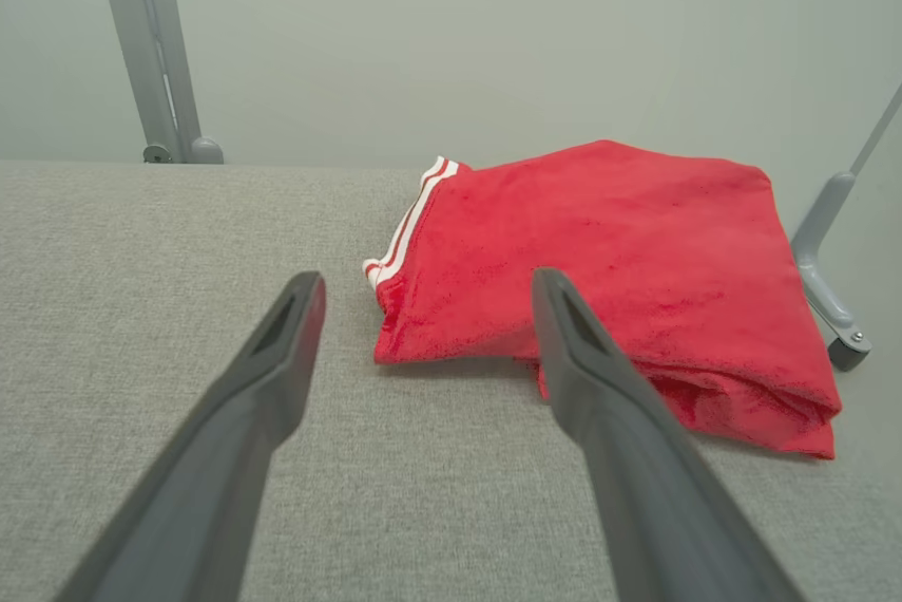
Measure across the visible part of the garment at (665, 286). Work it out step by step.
True size ≈ 20.3 cm
Edges: (398, 228), (811, 318)
Size in the image = √((811 − 398)² + (318 − 228)²) = 423 px
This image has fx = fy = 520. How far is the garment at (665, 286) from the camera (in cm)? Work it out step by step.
Distance = focal length × true size ÷ size in the image = 520 × 20.3 ÷ 423 = 25.0 cm
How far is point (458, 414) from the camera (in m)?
0.23
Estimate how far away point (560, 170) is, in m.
0.30
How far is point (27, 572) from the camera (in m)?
0.17
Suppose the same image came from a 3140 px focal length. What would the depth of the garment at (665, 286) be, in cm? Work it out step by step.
Distance = focal length × true size ÷ size in the image = 3140 × 20.3 ÷ 423 = 150.7 cm
